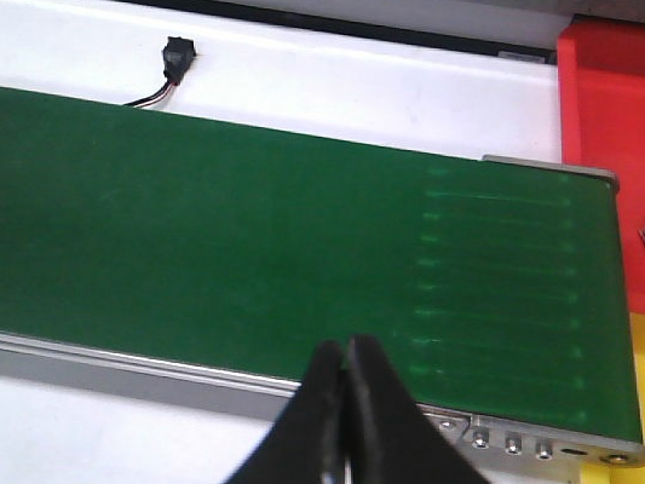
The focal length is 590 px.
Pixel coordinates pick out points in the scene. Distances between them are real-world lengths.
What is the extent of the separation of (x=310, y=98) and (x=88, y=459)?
28.8 cm

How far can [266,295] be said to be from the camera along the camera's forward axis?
297 mm

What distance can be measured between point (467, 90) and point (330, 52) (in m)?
0.117

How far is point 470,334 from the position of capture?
0.943 feet

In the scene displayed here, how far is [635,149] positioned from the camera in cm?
43.8

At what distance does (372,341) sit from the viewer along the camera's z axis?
0.355 feet

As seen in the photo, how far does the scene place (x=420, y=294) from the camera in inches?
11.74

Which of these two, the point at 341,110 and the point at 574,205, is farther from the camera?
the point at 341,110

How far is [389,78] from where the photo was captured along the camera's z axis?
0.476m

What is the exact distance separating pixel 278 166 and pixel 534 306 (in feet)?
0.513

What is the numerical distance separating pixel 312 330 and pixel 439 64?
0.291m

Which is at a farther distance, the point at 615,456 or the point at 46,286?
the point at 46,286

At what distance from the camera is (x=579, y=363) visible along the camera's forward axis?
0.918ft

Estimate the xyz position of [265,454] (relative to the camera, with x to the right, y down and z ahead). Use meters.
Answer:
(-0.007, 0.027, 0.076)

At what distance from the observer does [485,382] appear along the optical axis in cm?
27.5

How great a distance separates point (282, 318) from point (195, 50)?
11.45 inches

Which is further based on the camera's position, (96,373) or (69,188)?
(69,188)

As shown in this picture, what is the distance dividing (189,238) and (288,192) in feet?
0.193

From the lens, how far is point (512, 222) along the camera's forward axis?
0.320 metres

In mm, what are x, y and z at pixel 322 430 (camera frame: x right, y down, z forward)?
(0, 25, 81)

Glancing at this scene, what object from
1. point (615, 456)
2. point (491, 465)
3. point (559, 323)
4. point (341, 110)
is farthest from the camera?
point (341, 110)

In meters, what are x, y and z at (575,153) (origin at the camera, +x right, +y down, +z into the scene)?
(0.171, -0.060, 0.398)

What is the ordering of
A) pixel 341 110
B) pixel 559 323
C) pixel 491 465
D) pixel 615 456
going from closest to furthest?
pixel 615 456 < pixel 559 323 < pixel 491 465 < pixel 341 110
